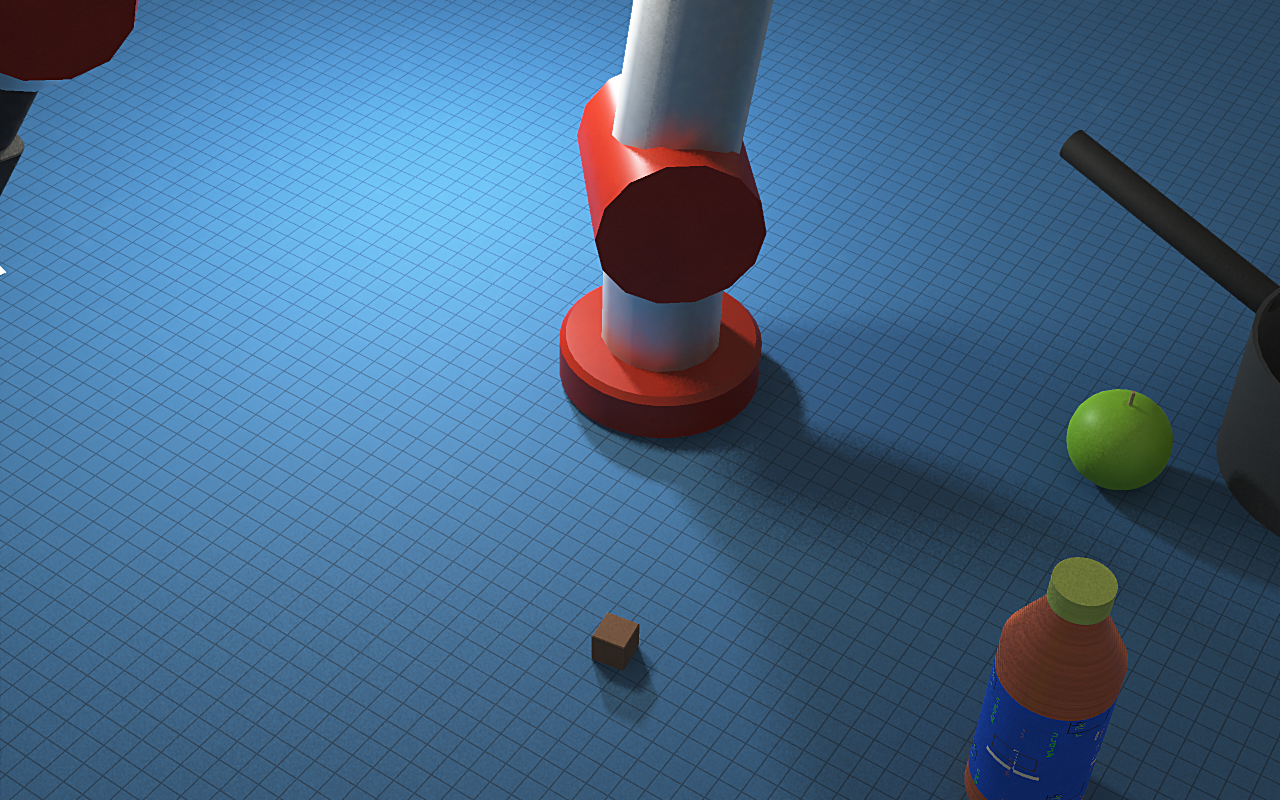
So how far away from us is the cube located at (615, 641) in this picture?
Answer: 94.0 centimeters
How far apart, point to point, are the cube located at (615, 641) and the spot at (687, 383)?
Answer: 20.0 centimeters
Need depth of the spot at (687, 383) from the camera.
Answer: 107.5 centimeters
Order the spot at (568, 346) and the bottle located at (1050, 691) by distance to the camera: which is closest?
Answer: the bottle located at (1050, 691)
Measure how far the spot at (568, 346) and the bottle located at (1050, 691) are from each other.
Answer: 41.2 centimeters
